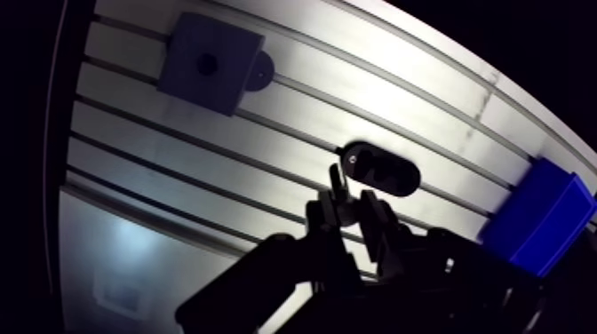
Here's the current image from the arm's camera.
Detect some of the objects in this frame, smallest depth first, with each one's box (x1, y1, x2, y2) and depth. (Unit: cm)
- blue plastic bin: [480, 159, 597, 277]; 33.7 cm
- black oval plastic part: [340, 141, 421, 197]; 36.9 cm

